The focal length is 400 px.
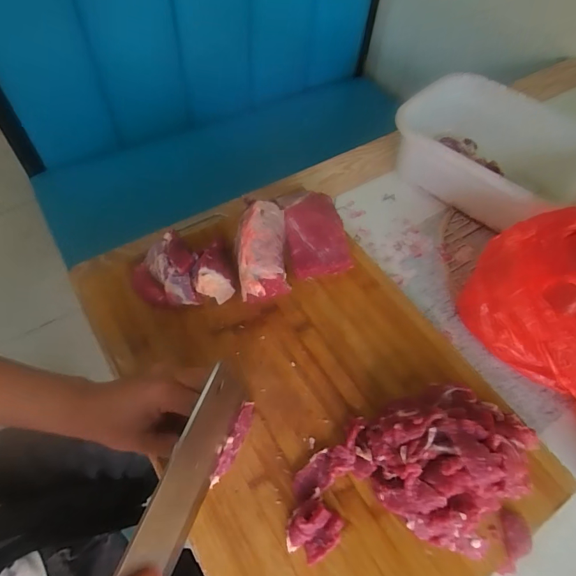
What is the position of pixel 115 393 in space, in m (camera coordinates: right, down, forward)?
(-0.155, 0.095, 0.352)

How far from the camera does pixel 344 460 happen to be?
384 millimetres

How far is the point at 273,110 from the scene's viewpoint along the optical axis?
59.04 inches

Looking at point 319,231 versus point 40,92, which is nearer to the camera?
point 319,231

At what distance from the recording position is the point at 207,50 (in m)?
1.34

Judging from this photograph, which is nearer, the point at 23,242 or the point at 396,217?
the point at 396,217

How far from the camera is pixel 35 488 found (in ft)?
1.40

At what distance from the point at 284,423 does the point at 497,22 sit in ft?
4.26

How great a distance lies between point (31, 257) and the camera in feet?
6.38

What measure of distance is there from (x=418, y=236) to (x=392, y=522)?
410 millimetres

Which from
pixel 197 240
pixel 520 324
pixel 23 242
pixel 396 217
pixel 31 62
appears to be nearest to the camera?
pixel 520 324

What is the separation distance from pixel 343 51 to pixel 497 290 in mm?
1136

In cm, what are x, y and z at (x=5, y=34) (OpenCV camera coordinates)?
(-80.1, -71.8, 110.9)

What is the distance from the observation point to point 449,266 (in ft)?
1.96

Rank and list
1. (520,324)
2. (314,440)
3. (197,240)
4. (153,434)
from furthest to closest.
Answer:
(197,240)
(520,324)
(314,440)
(153,434)

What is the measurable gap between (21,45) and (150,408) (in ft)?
4.46

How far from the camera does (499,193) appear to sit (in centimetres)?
60.6

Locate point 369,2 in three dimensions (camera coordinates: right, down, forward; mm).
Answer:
(230, -805, 1122)

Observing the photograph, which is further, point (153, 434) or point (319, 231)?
point (319, 231)

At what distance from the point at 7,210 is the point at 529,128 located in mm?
2152

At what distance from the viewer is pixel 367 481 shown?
1.254 feet

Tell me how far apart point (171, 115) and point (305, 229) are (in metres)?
1.24

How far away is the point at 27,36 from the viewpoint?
3.802ft
